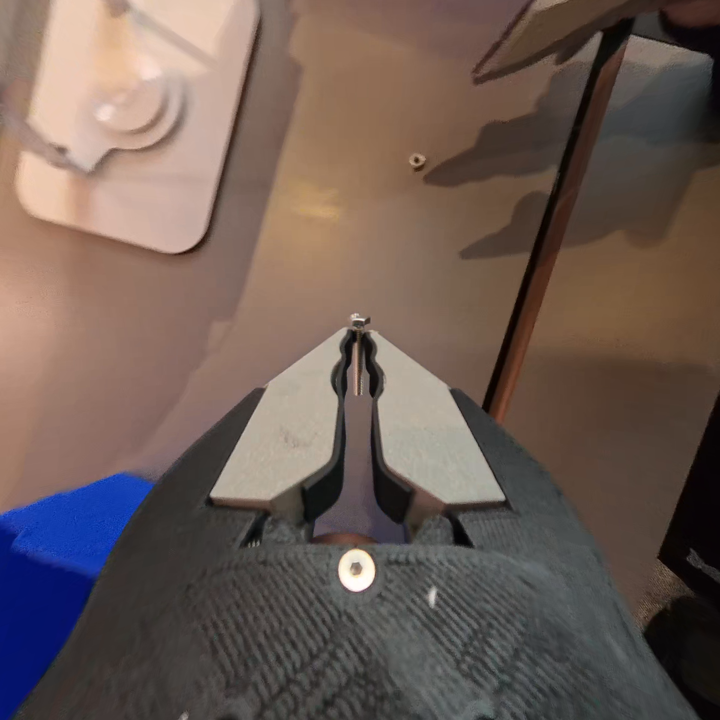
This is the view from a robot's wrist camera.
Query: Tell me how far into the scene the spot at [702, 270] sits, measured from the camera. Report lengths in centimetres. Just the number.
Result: 24.4
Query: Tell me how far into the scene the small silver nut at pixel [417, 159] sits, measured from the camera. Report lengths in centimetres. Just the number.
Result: 24.9
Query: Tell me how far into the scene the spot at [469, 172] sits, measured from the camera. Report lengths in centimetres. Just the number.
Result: 24.8
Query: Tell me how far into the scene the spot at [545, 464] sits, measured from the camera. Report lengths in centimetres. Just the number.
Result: 25.8
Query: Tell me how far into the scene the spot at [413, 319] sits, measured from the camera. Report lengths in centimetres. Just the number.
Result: 25.6
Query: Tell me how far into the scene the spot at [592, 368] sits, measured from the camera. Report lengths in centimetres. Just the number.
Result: 25.2
